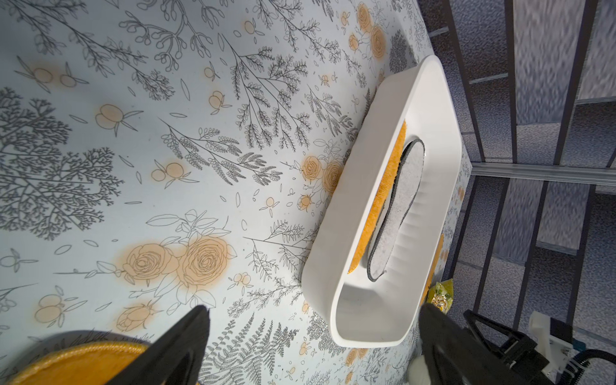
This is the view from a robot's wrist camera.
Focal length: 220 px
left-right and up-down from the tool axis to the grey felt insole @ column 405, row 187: right by 16.7 cm; down by 8.0 cm
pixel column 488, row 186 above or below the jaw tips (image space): above
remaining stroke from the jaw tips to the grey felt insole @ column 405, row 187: 28.2 cm
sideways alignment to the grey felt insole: right by 16.7 cm
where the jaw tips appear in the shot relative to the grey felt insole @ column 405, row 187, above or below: below
